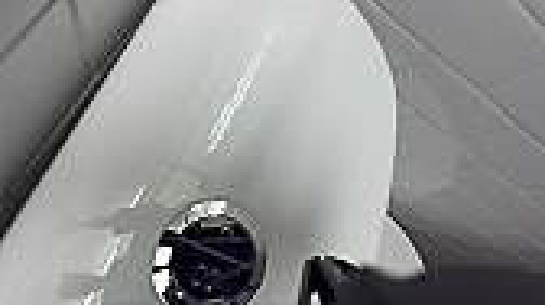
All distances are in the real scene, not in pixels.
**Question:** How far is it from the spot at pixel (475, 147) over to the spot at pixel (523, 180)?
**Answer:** 9 centimeters

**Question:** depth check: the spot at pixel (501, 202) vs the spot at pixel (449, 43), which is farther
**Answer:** The spot at pixel (501, 202)

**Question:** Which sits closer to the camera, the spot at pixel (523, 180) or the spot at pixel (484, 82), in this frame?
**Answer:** The spot at pixel (484, 82)

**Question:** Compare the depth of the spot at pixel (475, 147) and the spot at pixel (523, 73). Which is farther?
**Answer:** The spot at pixel (475, 147)

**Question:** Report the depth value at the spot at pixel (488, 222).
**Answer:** 55 centimeters

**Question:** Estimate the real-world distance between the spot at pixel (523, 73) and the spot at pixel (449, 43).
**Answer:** 8 centimeters

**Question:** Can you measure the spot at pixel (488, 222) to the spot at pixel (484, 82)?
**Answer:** 37 centimeters

